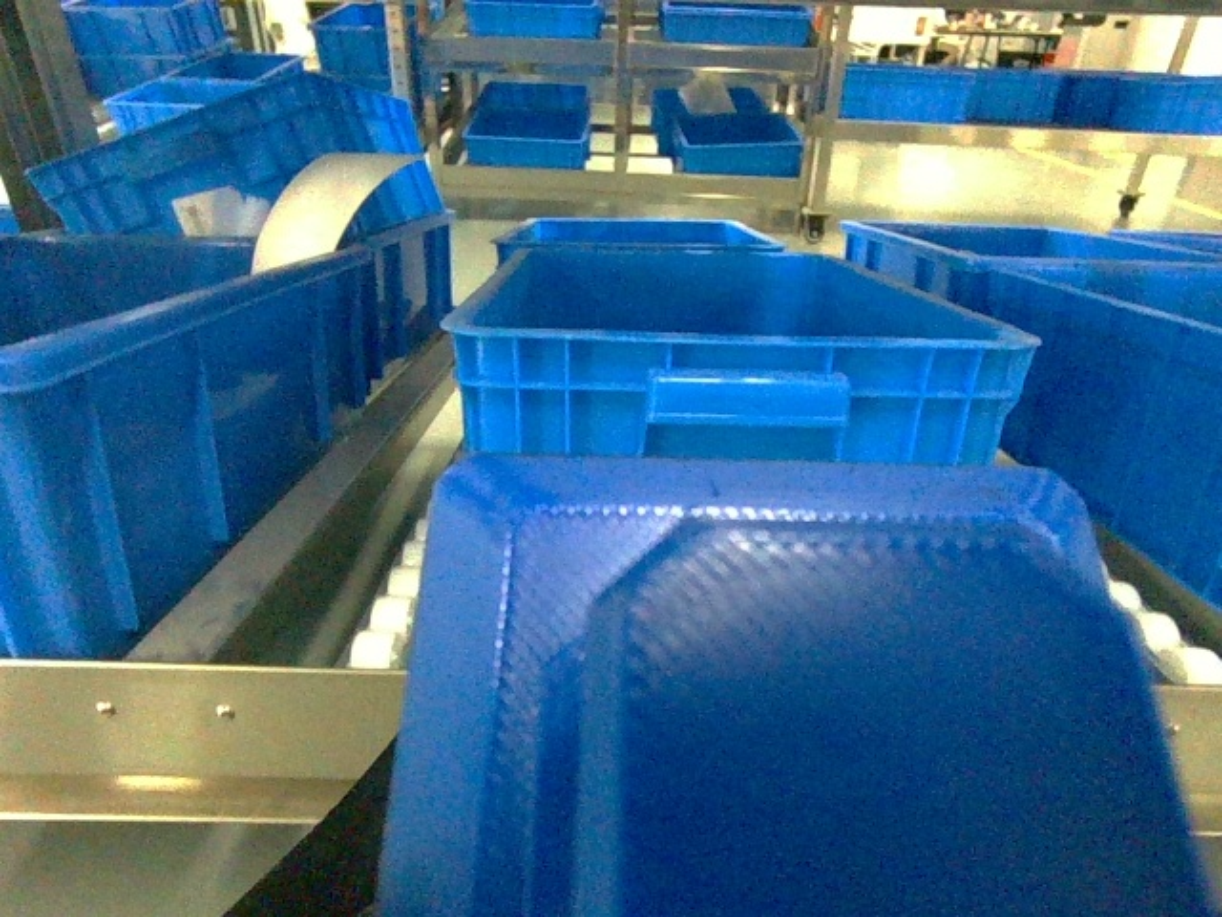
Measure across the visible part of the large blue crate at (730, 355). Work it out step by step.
Physical span: about 30.8 cm
Edges: (456, 349), (1027, 362)
Span in the image = sqrt((1027 - 456)^2 + (362 - 349)^2) = 571 px
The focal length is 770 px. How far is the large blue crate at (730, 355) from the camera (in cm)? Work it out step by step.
Distance from the camera = focal length * physical span / span in the image = 770 * 30.8 / 571 = 41.5 cm
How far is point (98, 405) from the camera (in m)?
0.370
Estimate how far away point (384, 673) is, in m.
0.364
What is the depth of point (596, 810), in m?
0.066
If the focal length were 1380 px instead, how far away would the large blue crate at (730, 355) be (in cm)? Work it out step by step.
Distance from the camera = focal length * physical span / span in the image = 1380 * 30.8 / 571 = 74.4 cm
